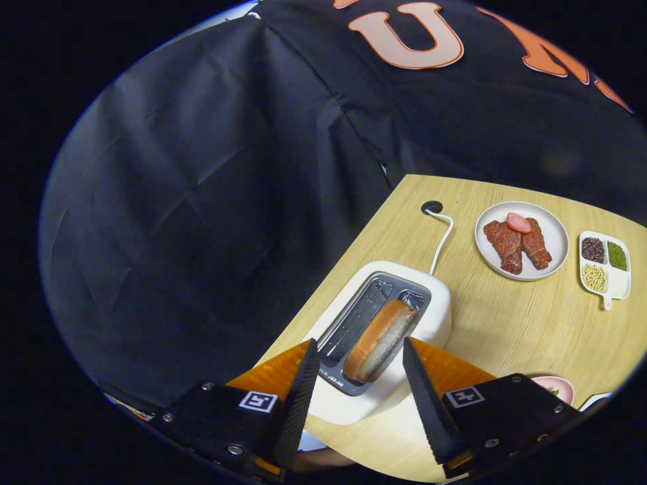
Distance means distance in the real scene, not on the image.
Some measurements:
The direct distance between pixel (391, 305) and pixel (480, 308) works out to 9 in.
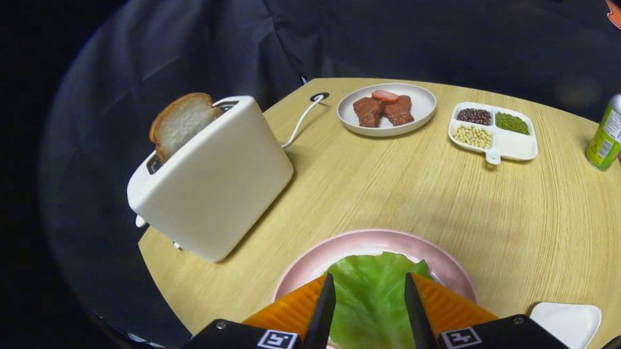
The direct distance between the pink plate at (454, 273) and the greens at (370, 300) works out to 3 in.
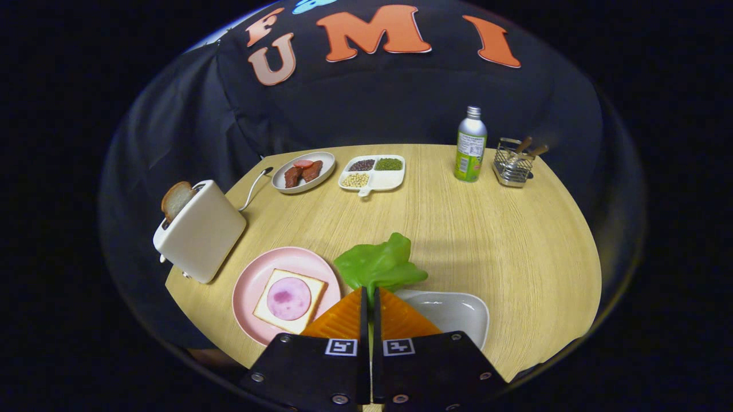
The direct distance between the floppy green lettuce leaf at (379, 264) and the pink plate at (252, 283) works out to 10 in.
